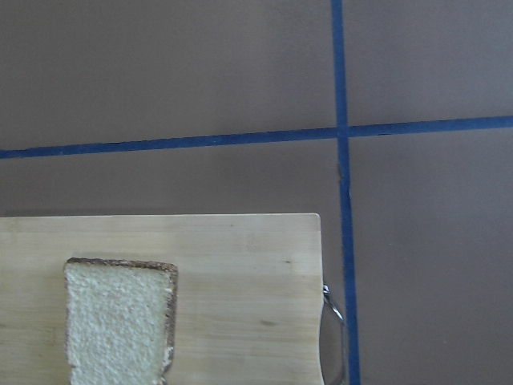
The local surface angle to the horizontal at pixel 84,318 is 4 deg.
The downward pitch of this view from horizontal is 81 deg.
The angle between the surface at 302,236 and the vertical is 88 deg.
